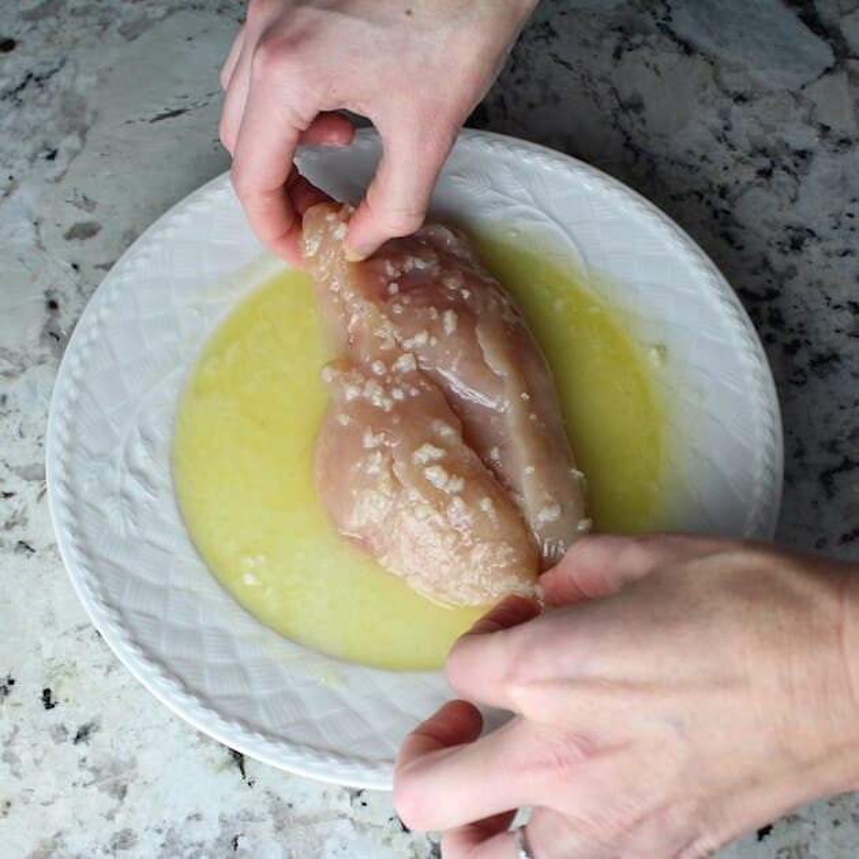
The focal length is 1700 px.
How much further from the lens than point <614, 651> is point <513, 366> in inches?
=> 5.8 inches.
Depth estimate for the white ceramic plate at <167, 345>, please. Report lengths in inches.
=> 25.4 inches.
How far do you reckon the raw chicken breast at <450, 389> is from point <180, 33> in inches?
=> 9.3 inches.
closer one? point <83, 29> / the raw chicken breast
=> The raw chicken breast.
the depth at point <180, 33> in inches?
=> 29.4 inches.
how far is it point <614, 651> to the white ceramic plate at <167, 345>
Report lengths in inches.
=> 9.8 inches.
Roughly how far is point <83, 29> from point <513, 366> in the actual scene in inches?
=> 10.7 inches.
